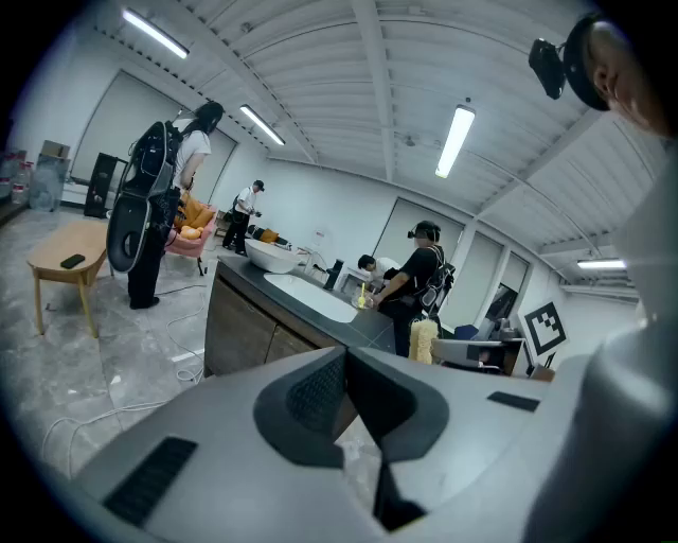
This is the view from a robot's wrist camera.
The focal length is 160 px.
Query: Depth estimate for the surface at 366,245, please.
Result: 3.28 m
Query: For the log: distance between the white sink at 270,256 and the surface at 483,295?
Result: 3.77 m
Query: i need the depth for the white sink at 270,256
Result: 0.65 m
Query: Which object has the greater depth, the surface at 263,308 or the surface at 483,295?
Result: the surface at 483,295
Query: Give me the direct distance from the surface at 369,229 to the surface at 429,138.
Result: 1.98 m
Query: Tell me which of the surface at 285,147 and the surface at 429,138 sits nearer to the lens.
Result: the surface at 429,138
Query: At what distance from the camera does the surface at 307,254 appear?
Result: 3.22 m
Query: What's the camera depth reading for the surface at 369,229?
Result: 3.28 m
